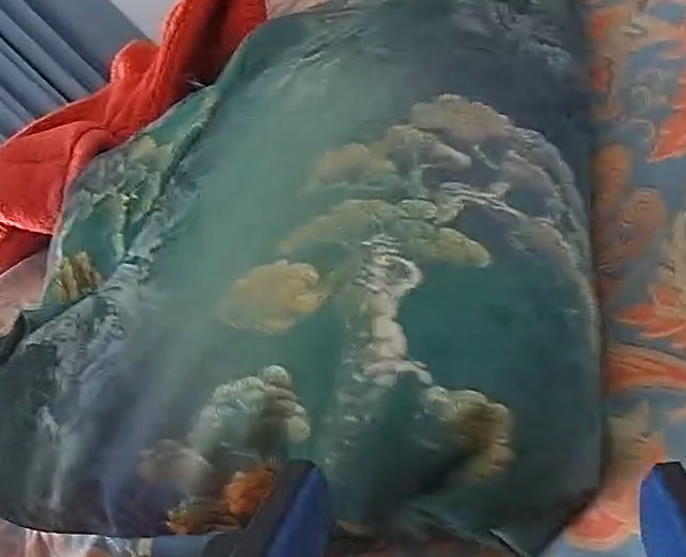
Query: What's the as-the-crow-flies distance from the point at (x=408, y=385) to the red cloth located at (x=69, y=158)? Reply in plain English.
Result: That's roughly 68 cm.
Query: What's the camera's distance to the point at (x=408, y=385)? Reply in plain English.
Result: 16 cm or so.
Query: What's nearer the camera in this picture, the point at (x=650, y=248) or the red cloth located at (x=69, y=158)? Reply in plain English.
Result: Should be the point at (x=650, y=248).
Query: How far from the camera would you say the point at (x=655, y=225) is? Reply in plain English.
Result: Estimated at 20 cm.
Query: Which one's further back, the point at (x=128, y=438) or the point at (x=432, y=409)? Reply in plain English.
Result: The point at (x=128, y=438).
Query: From this vantage point, how far off is the point at (x=71, y=9)? Reply in plain English.
Result: The camera is 237 cm from the point at (x=71, y=9).
Query: Between the point at (x=432, y=409) and the point at (x=71, y=9), how far is it? Reply in plain English.
Result: My estimate is 275 cm.
